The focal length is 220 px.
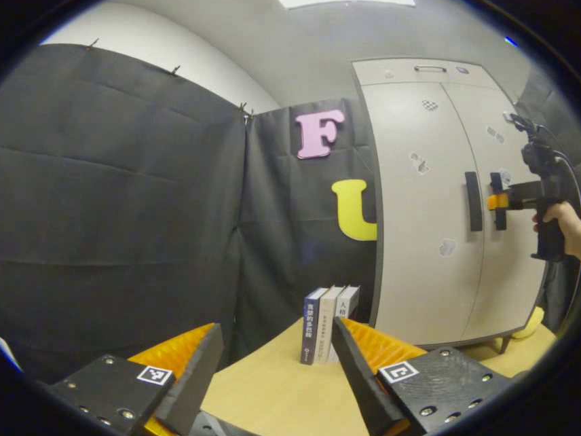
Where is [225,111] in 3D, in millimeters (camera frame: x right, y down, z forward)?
(-381, -742, 1130)

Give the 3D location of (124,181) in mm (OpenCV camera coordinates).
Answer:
(-606, -155, 617)

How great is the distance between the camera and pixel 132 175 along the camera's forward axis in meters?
0.644

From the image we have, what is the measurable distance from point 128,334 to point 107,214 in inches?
20.94

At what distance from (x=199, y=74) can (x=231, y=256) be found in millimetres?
1576

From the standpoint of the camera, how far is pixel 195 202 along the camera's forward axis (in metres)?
0.918

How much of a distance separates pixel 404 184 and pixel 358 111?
2.741 feet

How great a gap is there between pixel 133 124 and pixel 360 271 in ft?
4.032

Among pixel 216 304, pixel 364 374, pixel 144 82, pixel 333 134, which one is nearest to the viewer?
pixel 364 374

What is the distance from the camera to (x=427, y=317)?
0.398 m

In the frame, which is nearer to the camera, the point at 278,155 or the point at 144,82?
the point at 144,82

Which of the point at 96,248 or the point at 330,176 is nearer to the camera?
the point at 96,248

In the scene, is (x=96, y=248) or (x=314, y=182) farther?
(x=314, y=182)

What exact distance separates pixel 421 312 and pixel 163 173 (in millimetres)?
1032

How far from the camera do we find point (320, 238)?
3.434ft

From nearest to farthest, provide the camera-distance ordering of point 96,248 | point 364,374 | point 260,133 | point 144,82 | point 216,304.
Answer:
point 364,374 → point 96,248 → point 144,82 → point 216,304 → point 260,133

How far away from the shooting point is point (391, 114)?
18.50 inches

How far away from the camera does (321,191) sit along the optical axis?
107.2 centimetres

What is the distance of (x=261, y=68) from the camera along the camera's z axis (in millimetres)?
1915

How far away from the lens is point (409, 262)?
0.439m

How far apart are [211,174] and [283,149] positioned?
0.437 m

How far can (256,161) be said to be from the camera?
1.195 m

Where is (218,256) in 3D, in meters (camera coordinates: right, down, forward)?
(-0.348, 0.214, 1.003)
